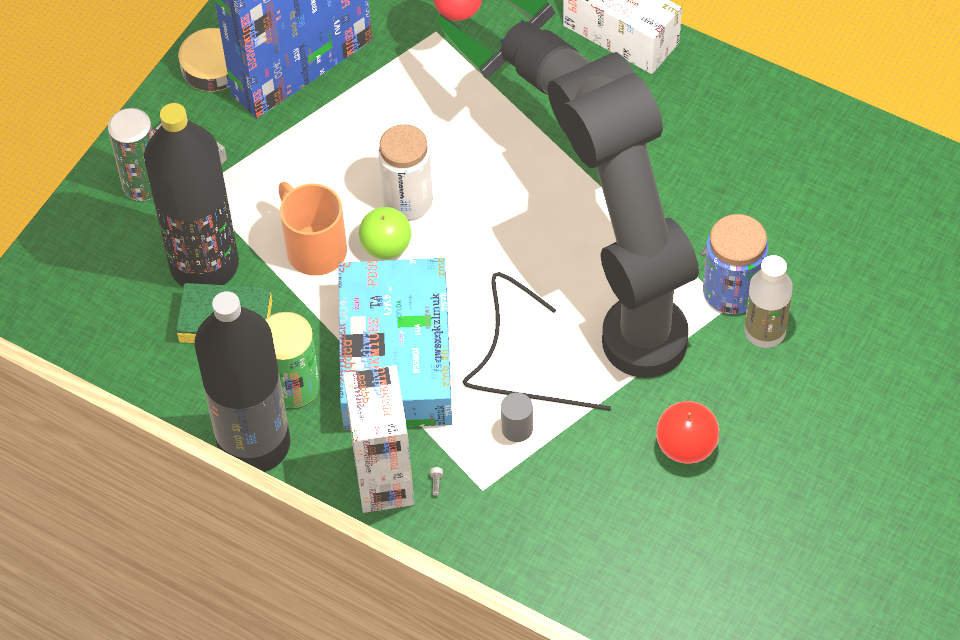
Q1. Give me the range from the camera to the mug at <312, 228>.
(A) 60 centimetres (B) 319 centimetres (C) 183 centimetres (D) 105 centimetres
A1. B

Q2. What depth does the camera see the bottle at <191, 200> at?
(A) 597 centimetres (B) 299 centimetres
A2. B

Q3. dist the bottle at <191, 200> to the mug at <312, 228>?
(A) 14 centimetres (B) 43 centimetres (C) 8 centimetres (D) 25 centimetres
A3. D

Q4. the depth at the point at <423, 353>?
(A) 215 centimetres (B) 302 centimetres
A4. B

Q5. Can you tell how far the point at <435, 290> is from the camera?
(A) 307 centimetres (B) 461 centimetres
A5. A

